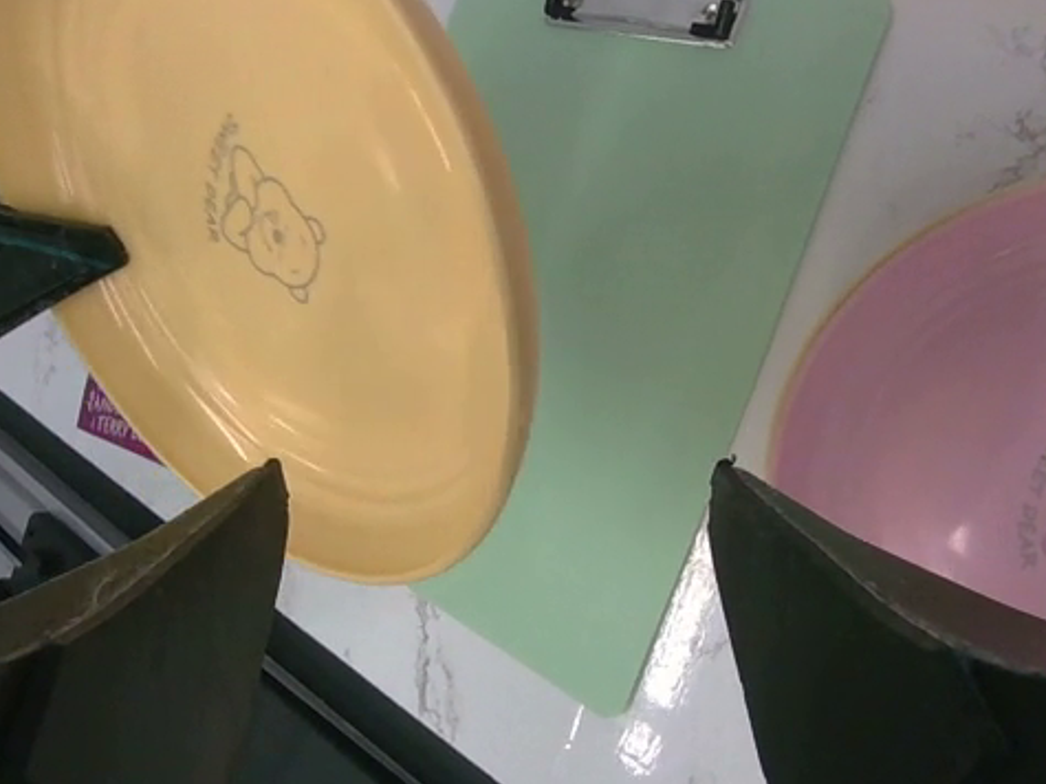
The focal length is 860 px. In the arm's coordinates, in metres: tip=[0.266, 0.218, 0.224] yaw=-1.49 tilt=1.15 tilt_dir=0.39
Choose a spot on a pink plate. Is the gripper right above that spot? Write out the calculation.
Pink plate: pixel (998, 415)
Where the gripper would land: (815, 511)
Error right in the picture ≈ 0.065 m
Error up in the picture ≈ 0.029 m
Picture right, in the arm's axes = (cos(yaw), sin(yaw)) = (cos(-1.49), sin(-1.49)) = (0.081, -0.997)
Picture up, in the arm's axes = (-sin(yaw), cos(yaw)) = (0.997, 0.081)
Move = error right * picture right + error up * picture up = 0.065 * (0.081, -0.997) + 0.029 * (0.997, 0.081) = (0.034, -0.062) m
New position = tip + move = (0.266, 0.218) + (0.034, -0.062) = (0.300, 0.156) m
Length of the move = sqrt(0.034^2 + (-0.062)^2) = 0.071 m
Lined up (within 0.02 m)? 0.071 >= 0.02, so no
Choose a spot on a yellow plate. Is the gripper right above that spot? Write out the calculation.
Yellow plate: pixel (210, 73)
Where the gripper would land: (815, 511)
Error right in the picture ≈ -0.087 m
Error up in the picture ≈ 0.107 m
Picture right, in the arm's axes = (cos(yaw), sin(yaw)) = (cos(-1.49), sin(-1.49)) = (0.081, -0.997)
Picture up, in the arm's axes = (-sin(yaw), cos(yaw)) = (0.997, 0.081)
Move = error right * picture right + error up * picture up = -0.087 * (0.081, -0.997) + 0.107 * (0.997, 0.081) = (0.100, 0.095) m
New position = tip + move = (0.266, 0.218) + (0.100, 0.095) = (0.366, 0.313) m
Length of the move = sqrt(0.100^2 + 0.095^2) = 0.138 m
Lined up (within 0.02 m)? 0.138 >= 0.02, so no
